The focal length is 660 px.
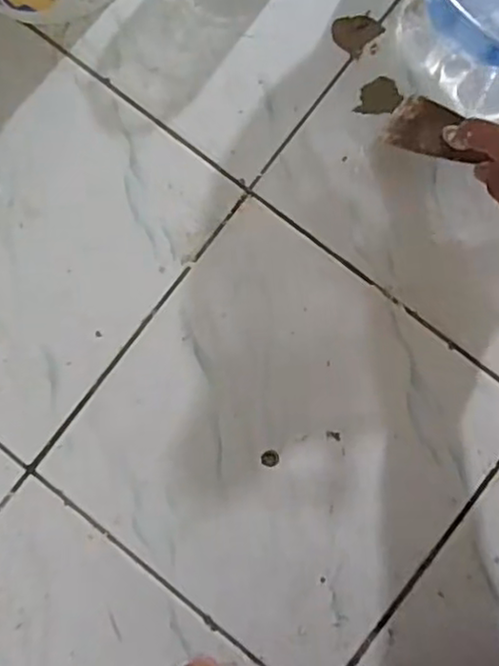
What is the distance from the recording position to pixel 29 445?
56.5 centimetres

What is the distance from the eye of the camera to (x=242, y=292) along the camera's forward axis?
562 millimetres

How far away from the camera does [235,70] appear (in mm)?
568

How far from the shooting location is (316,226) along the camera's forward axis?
559 millimetres

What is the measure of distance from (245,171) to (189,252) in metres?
0.086

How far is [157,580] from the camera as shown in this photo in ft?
1.829

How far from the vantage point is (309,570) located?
55.7cm

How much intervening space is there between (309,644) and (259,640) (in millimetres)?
41

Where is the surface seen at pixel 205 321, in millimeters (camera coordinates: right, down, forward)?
(-38, -12, 563)

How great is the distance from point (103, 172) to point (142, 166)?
35 mm

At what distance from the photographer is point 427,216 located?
0.552 meters

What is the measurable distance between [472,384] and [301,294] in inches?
6.26

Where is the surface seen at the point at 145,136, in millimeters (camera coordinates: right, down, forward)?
(-92, -173, 562)

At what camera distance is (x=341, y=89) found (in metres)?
0.563

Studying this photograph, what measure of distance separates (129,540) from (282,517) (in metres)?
0.127

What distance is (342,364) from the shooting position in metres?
0.557

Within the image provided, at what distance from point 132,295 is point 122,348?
4.6cm

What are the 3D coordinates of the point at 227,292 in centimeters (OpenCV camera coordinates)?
(-2.0, -3.7, 56.3)
